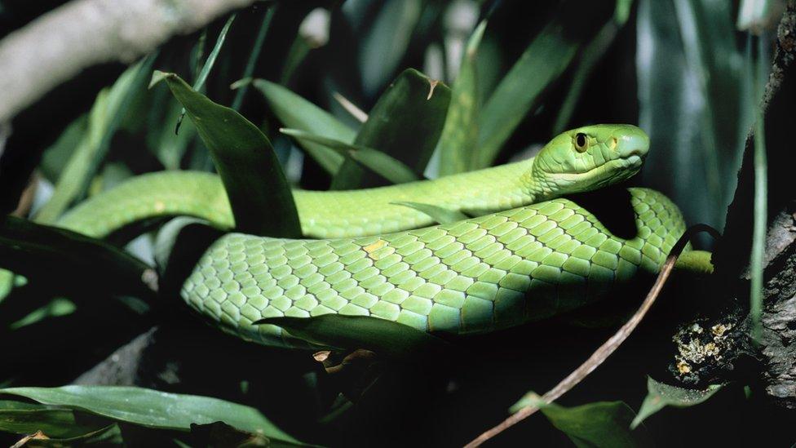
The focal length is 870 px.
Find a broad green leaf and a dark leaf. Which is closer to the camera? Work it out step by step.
Broad green leaf: pixel (360, 334), depth ≈ 26.3 cm
Dark leaf: pixel (242, 165), depth ≈ 30.8 cm
Compare the depths: 26.3 < 30.8
Answer: broad green leaf
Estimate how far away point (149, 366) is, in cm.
36.3
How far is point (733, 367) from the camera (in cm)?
26.6
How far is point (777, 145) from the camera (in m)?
0.232
